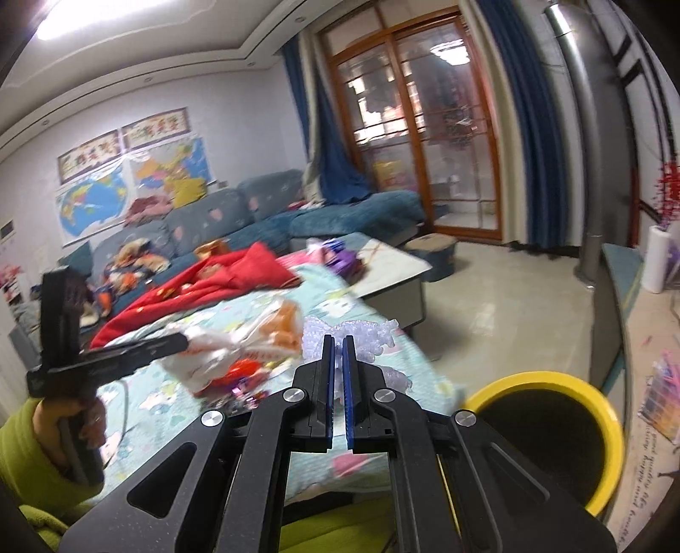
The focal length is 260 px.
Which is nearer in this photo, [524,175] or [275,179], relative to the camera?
[524,175]

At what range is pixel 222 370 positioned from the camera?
22.7 cm

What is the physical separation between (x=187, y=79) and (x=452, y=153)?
10.587ft

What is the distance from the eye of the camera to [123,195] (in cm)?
200.6

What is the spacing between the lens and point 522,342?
93.5 centimetres

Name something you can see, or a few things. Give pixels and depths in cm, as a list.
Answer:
- yellow-rimmed bin [548, 383]: 26.5 cm

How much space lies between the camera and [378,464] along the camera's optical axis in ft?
0.714

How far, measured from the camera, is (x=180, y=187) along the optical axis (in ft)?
8.037

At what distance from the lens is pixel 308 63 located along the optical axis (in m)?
2.088

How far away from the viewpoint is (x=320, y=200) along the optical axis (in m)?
2.557

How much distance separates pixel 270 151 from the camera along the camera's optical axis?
3.128 meters

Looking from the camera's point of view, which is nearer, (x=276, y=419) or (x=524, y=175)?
(x=276, y=419)

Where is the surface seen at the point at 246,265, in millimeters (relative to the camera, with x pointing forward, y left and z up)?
(699, 257, 40)

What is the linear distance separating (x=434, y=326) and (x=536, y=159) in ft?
4.372

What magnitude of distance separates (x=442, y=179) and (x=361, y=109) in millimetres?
1196

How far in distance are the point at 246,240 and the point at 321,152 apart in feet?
3.924

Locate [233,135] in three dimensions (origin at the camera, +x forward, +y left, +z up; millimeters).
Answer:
(2757, 1331, 1820)

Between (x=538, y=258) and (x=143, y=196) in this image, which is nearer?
(x=538, y=258)
